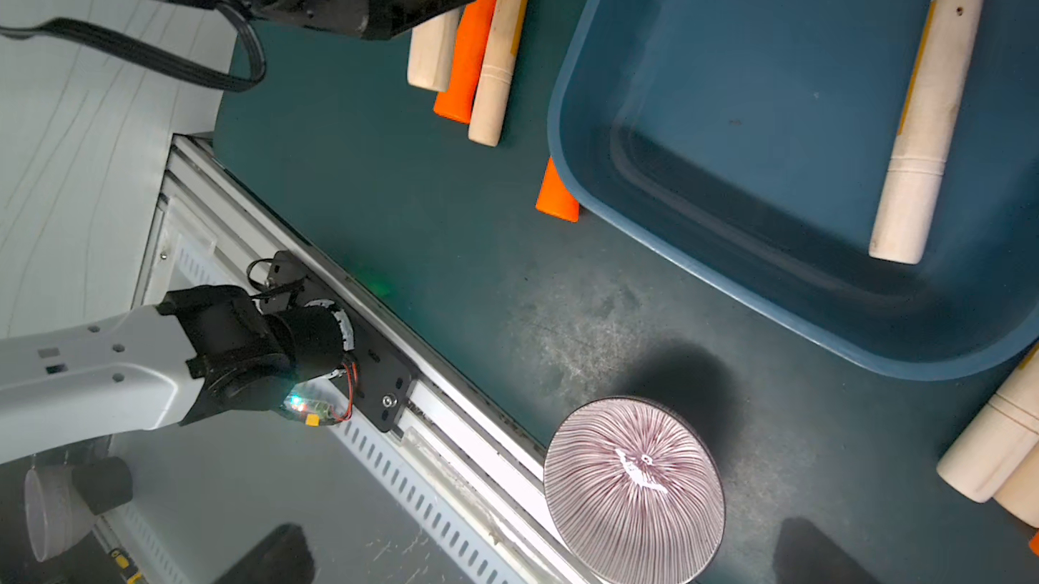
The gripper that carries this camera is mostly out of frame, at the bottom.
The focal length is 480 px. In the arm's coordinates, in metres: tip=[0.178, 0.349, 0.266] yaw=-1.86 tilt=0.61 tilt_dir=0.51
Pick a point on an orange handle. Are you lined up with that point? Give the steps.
Orange handle: at (471, 41)
Going straight down, the gripper lands at: (702, 347)
Gap right in the image ≈ -0.162 m
Gap up in the image ≈ 0.203 m
Image right, in the arm's axes = (cos(yaw), sin(yaw)) = (cos(-1.86), sin(-1.86)) = (-0.285, -0.958)
Image up, in the arm's axes = (-sin(yaw), cos(yaw)) = (0.958, -0.285)
Move = gap right × image right + gap up × image up = -0.162 × (-0.285, -0.958) + 0.203 × (0.958, -0.285) = (0.241, 0.097) m
New position = tip + move = (0.178, 0.349) + (0.241, 0.097) = (0.419, 0.446) m
Length of the move = √(0.241² + 0.097²) = 0.260 m
Lined up (within 0.02 m)? 0.260 ≥ 0.02, so no
